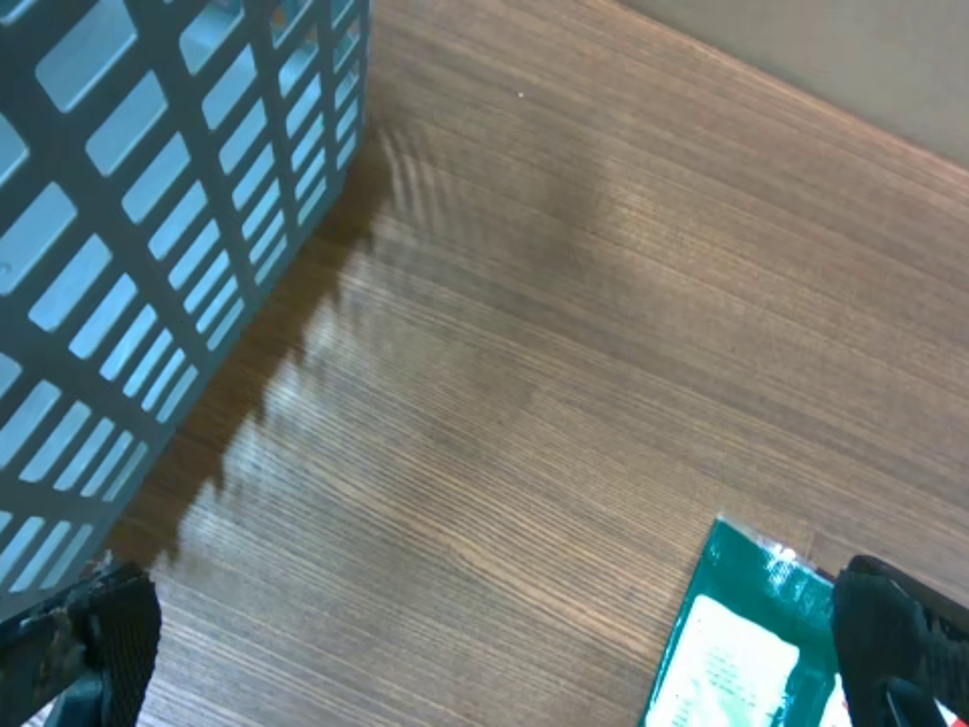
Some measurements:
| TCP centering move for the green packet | right 115 mm / down 185 mm |
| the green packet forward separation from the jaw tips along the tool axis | 139 mm |
